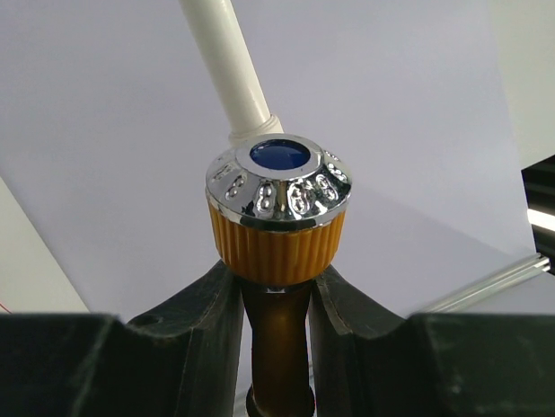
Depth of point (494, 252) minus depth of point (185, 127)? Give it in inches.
6.2
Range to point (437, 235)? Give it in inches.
29.1
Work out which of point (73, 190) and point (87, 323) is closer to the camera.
point (87, 323)
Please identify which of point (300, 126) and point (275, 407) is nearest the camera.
point (275, 407)
